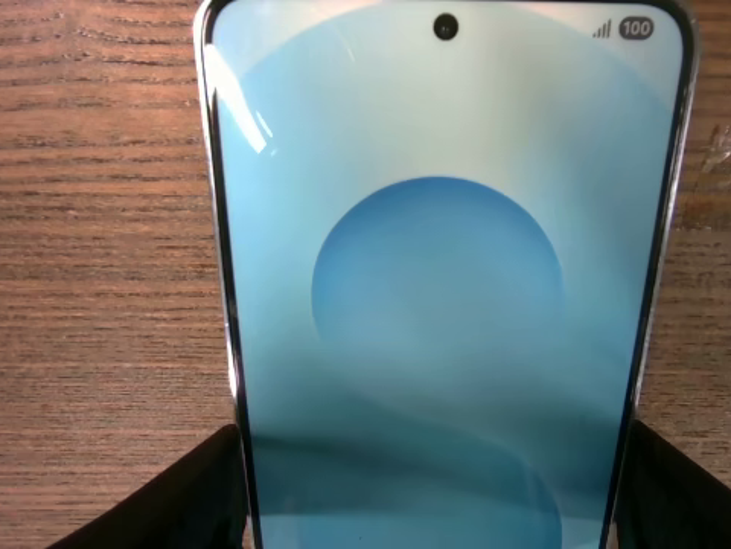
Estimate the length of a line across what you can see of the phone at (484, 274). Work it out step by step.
Real span ≈ 6.7 cm
Edges: (223, 274), (657, 274)
Span in pixels = 657 − 223 = 434 px
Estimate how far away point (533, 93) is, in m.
0.067
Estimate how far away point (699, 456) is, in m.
0.099
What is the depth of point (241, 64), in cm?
6.7
